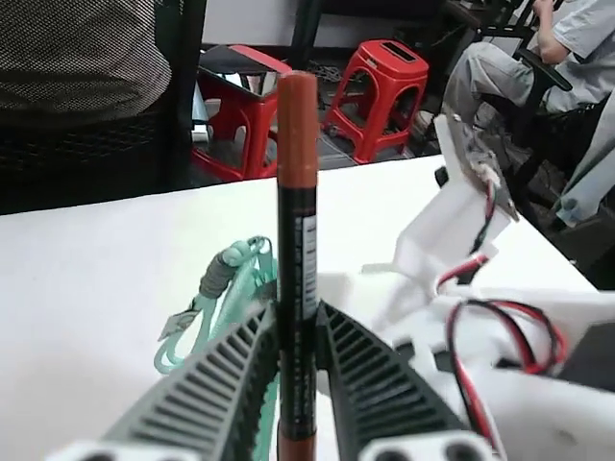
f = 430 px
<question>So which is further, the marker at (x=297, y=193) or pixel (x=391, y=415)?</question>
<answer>The marker at (x=297, y=193)</answer>
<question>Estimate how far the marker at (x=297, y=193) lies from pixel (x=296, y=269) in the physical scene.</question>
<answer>2.1 centimeters</answer>
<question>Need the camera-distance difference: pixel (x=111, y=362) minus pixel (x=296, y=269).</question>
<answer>26.7 centimeters</answer>
